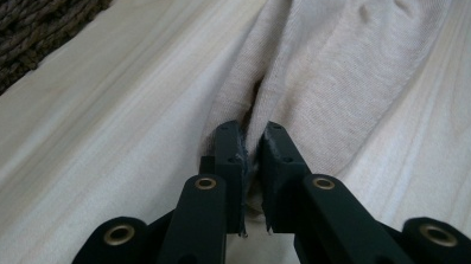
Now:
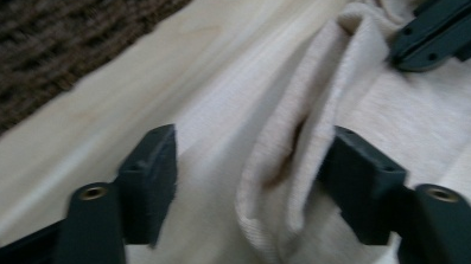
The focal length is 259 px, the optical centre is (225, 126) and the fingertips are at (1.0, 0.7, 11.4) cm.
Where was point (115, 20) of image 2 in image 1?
out of view
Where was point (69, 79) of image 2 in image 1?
[31, 57]
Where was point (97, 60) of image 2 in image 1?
[58, 38]
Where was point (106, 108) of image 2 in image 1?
[71, 80]
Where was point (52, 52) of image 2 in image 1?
[10, 30]
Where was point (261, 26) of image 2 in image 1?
out of view
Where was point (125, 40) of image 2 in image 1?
[81, 16]
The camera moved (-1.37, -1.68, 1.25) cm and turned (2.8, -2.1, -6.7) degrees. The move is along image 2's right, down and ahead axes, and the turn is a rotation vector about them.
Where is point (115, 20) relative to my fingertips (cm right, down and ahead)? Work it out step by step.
Match in image 1: out of view, so can't triangulate
Depth by eye ≈ 11.8 cm
Right of the camera = (x - centre x) · depth / focal length = (115 - 225) · 11.8 / 259 = -5.0 cm
Down from the camera = (y - centre y) · depth / focal length = (20 - 126) · 11.8 / 259 = -4.8 cm
Offset = (right, down, depth) - fingertips = (-5.0, -4.8, 11.8) - (1.0, 0.7, 11.4) = (-6.0, -5.5, 0.4) cm
If I closed now, would that point be between the fingertips? no
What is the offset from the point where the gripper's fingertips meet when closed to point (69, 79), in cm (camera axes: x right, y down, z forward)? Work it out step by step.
Match in image 1: (31, 57)
Lens distortion: small
Without the rotation = (31, 57) rotated by (-2.8, 2.1, 6.7) degrees = (56, 51)
Parallax in y = 51 - 79 = -28 px
Pixels from centre = 51 - 126 = -75 px
Depth = (focal length · move down - pixels from centre · move ahead) / parallax = (259 · (-1.68) - (-75) · 1.25) / (-28) = (-435.12 - (-93.75)) / (-28) = -341.37 / (-28) = 12.2 cm
Right of the camera = (x - centre x) · depth / focal length = (69 - 225) · 12.2 / 259 = -7.3 cm
Down from the camera = (y - centre y) · depth / focal length = (79 - 126) · 12.2 / 259 = -2.2 cm
Offset = (right, down, depth) - fingertips = (-7.3, -2.2, 12.2) - (1.0, 0.7, 11.4) = (-8.3, -2.9, 0.8) cm
If I closed now, would that point be between the fingertips? no
